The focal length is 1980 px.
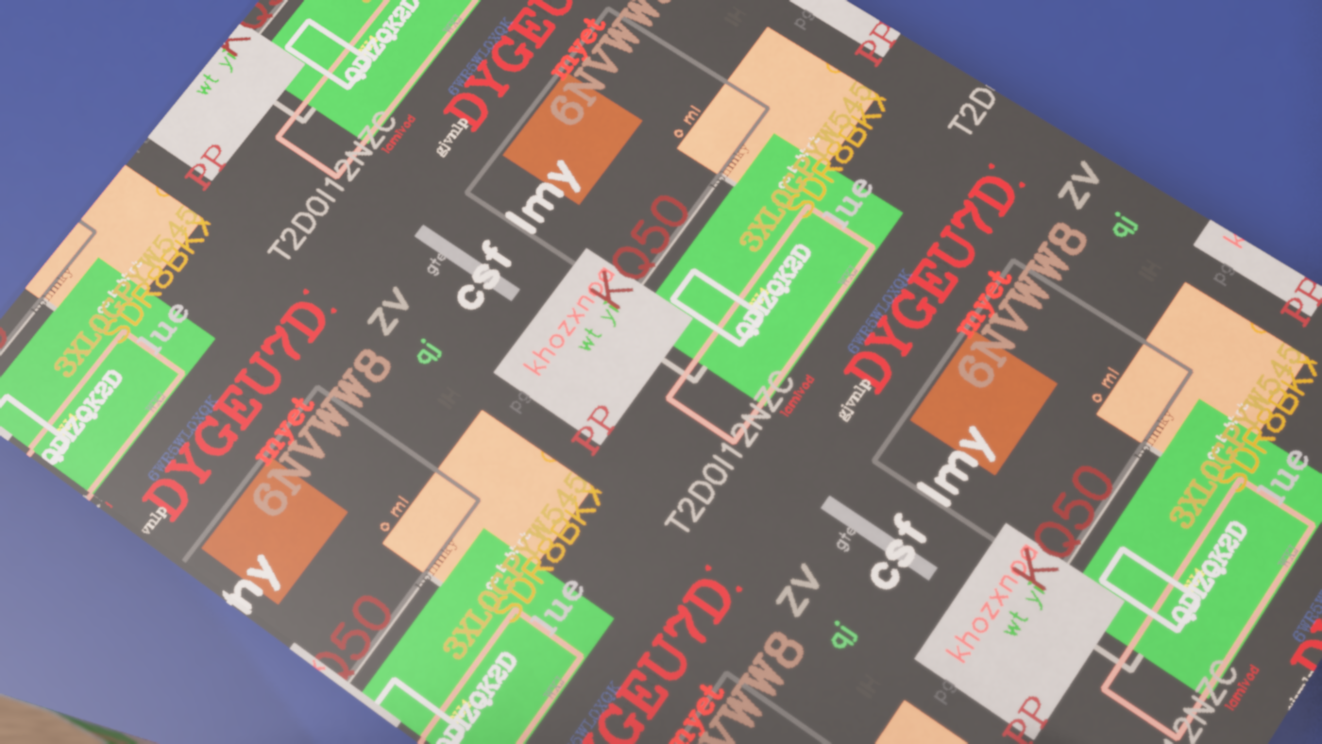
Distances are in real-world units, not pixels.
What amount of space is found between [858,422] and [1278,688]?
66 mm

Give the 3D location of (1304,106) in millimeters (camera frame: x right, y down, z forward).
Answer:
(97, -40, 300)

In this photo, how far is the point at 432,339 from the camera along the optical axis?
28.5 cm

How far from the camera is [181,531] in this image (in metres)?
0.280

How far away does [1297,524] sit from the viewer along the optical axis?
0.269 meters

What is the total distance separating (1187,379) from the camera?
276 mm

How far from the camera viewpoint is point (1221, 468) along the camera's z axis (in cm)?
27.2

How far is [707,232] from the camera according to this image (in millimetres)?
287

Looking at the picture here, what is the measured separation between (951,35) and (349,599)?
12.6 cm

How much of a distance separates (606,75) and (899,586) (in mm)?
87

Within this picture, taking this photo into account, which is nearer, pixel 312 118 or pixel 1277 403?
pixel 1277 403

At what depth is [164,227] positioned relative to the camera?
0.961 feet

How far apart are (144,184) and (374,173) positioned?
34mm

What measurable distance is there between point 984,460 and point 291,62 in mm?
119

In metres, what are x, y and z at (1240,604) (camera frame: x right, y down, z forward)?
(0.078, 0.031, 0.267)

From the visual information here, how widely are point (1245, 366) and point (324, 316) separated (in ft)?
0.429

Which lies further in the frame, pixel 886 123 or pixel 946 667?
pixel 886 123

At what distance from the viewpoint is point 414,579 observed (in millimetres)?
276

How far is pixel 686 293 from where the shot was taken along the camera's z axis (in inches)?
11.20

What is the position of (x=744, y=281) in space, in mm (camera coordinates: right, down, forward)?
(12, -13, 284)
